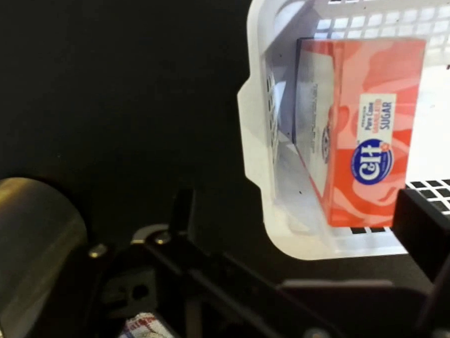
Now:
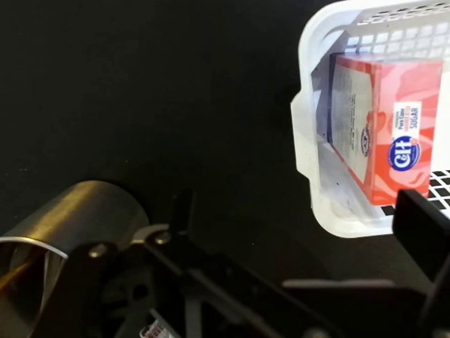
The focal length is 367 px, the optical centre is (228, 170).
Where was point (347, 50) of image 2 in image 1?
[316, 35]
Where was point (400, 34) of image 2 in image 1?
[379, 19]
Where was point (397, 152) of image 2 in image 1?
[363, 160]
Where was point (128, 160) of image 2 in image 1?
[61, 156]
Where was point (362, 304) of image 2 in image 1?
on the gripper
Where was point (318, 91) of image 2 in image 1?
[282, 83]
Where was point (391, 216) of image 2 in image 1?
[358, 236]
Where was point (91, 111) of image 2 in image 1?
[15, 96]
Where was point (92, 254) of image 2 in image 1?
on the gripper
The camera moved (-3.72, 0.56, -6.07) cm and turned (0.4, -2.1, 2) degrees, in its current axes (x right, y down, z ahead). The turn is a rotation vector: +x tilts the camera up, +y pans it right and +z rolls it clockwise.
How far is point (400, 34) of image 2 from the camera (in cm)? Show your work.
In image 1: (379, 19)
Lens distortion: small
Corrected for the turn = (379, 19) rotated by (-0.4, 2.1, -2) degrees = (389, 14)
Disparity in y = 14 - 34 = -20 px
Pixels from centre = 14 - 170 = -156 px
Depth = (focal length * move down - pixels from centre * move ahead) / disparity = (367 * 0.56 - (-156) * (-6.07)) / (-20) = (205.52 - 946.92) / (-20) = -741.4 / (-20) = 37.1 cm
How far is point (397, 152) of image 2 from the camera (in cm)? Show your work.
In image 1: (363, 160)
Lens distortion: small
Corrected for the turn = (363, 160) rotated by (-0.4, 2.1, -2) degrees = (378, 157)
Disparity in x = 378 - 397 = -19 px
Pixels from centre = 378 - 228 = 150 px
Depth = (focal length * move right - pixels from centre * move ahead) / disparity = (367 * (-3.72) - 150 * (-6.07)) / (-19) = (-1365.24 - (-910.5)) / (-19) = -454.74 / (-19) = 23.9 cm
